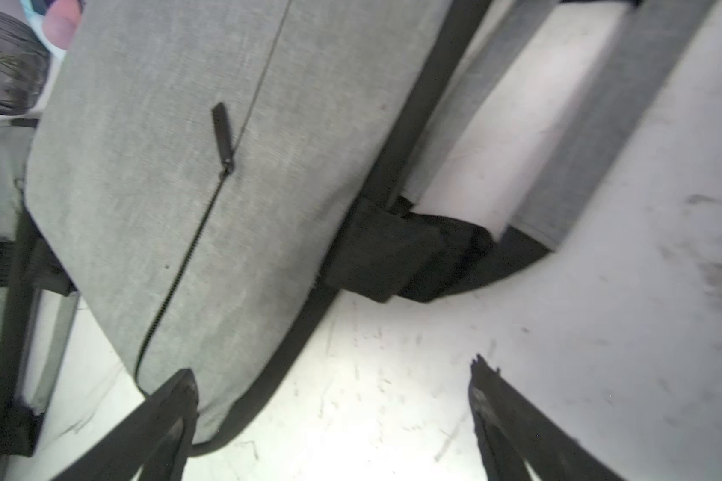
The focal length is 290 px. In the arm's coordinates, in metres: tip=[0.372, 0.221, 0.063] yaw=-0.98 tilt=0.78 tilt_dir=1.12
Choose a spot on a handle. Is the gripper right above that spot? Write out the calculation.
Handle: at (408, 252)
Spot straight below the gripper: (374, 354)
Error right in the picture ≈ 0.023 m
Error up in the picture ≈ 0.042 m
Picture right, in the arm's axes = (cos(yaw), sin(yaw)) = (cos(-0.98), sin(-0.98)) = (0.557, -0.830)
Picture up, in the arm's axes = (-sin(yaw), cos(yaw)) = (0.830, 0.557)
Move = error right · picture right + error up · picture up = 0.023 · (0.557, -0.830) + 0.042 · (0.830, 0.557) = (0.048, 0.004) m
New position = tip + move = (0.372, 0.221) + (0.048, 0.004) = (0.420, 0.225) m
Length of the move = √(0.048² + 0.004²) = 0.048 m
Lined up (within 0.02 m)? 0.048 ≥ 0.02, so no
